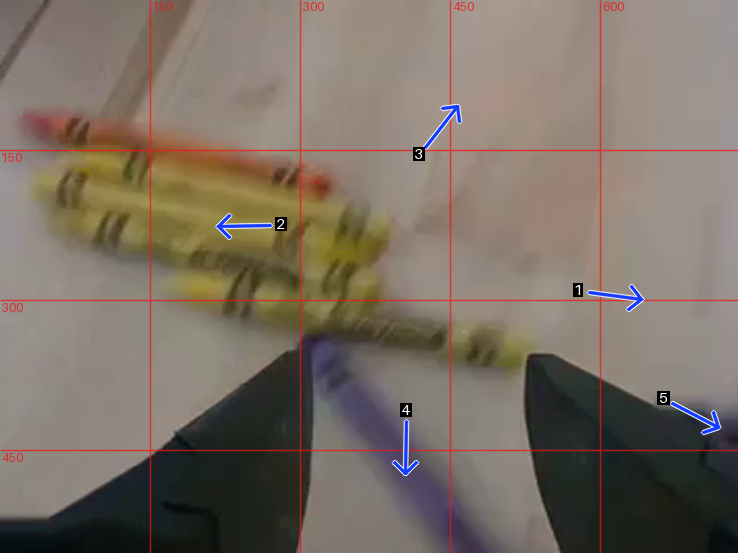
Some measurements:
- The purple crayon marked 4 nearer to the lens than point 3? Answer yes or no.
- Yes.
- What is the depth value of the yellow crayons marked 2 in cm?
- 17.3 cm.
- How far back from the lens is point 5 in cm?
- 15.8 cm.
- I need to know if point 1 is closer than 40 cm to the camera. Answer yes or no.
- Yes.
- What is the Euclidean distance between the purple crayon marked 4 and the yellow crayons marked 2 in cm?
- 7.7 cm.
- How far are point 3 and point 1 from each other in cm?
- 7.5 cm.
